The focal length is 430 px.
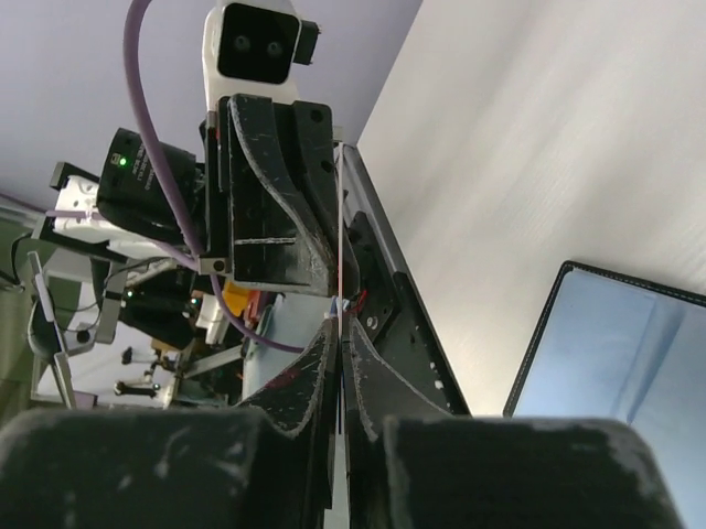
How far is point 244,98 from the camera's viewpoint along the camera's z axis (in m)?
0.216

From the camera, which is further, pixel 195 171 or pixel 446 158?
pixel 446 158

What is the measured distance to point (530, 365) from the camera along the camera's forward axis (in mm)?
260

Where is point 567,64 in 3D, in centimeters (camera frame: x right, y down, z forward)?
(14.8, -14.1, 29.5)

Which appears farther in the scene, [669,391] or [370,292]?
[370,292]

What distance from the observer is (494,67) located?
1.239ft

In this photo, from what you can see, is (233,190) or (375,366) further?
(233,190)

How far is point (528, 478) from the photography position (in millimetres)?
31

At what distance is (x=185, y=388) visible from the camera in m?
3.644

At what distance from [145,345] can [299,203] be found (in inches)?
145.46

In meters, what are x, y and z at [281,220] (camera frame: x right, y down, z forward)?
(-0.033, -0.022, 0.198)

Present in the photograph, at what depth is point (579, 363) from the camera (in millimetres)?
223

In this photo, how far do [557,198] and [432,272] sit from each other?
13.7 cm

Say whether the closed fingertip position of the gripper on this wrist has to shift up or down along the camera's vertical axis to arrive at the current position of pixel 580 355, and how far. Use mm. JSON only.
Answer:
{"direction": "down", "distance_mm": 25}

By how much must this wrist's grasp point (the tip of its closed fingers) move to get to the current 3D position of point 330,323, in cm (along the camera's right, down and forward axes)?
(-0.3, -0.3, -1.4)

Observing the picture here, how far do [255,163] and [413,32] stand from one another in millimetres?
488

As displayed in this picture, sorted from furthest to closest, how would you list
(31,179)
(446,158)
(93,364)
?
(93,364)
(31,179)
(446,158)

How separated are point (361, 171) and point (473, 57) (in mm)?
246

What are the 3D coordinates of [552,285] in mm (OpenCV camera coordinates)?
(120, 11, 260)

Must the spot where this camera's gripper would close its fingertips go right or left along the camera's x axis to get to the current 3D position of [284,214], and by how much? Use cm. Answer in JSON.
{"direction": "left", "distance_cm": 2.7}

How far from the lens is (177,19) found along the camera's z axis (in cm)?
59.5

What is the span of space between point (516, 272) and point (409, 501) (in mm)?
283

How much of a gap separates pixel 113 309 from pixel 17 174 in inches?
10.94

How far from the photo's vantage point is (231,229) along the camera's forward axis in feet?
0.721

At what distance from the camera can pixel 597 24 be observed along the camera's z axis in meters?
0.279

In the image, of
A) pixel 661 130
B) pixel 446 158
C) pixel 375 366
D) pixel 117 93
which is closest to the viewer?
pixel 375 366

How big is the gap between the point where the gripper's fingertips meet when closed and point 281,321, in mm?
708
